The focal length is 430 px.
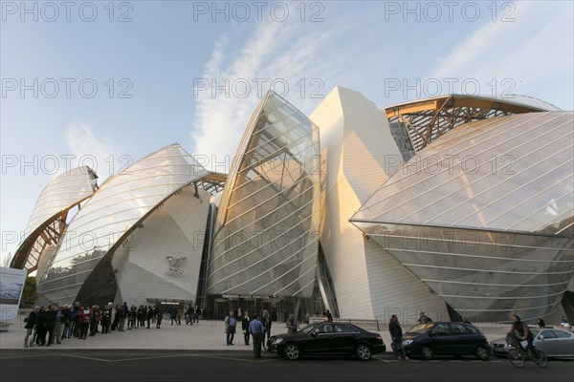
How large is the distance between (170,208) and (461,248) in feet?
71.6

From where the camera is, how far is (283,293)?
28453mm

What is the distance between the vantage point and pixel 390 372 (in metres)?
9.79

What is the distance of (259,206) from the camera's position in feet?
95.2

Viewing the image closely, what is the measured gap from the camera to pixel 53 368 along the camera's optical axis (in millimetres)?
9031

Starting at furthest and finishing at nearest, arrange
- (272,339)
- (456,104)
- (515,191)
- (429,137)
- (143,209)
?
(429,137), (456,104), (143,209), (515,191), (272,339)

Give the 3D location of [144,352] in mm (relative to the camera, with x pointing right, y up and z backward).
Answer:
(-4293, -4900, -12969)

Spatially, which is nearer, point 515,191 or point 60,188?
point 515,191

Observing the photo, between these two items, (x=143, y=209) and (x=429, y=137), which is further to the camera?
(x=429, y=137)

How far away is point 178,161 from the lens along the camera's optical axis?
33062 millimetres

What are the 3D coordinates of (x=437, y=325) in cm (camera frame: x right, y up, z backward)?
(490, -437, -1396)

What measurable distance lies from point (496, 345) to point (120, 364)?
12409 millimetres

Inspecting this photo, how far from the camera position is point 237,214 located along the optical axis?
1141 inches

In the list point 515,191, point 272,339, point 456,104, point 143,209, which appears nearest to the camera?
point 272,339

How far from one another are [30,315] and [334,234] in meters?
19.8

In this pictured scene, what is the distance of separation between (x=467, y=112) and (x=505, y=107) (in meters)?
3.18

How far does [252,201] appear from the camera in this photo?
29109 mm

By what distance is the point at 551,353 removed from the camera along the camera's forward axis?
1420cm

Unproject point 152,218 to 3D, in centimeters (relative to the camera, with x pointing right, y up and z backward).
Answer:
(-1039, -211, -3319)

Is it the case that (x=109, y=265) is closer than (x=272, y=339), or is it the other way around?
(x=272, y=339)

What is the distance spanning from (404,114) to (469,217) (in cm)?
1883

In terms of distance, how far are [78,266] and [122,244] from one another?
13.6ft

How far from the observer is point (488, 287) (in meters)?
23.6
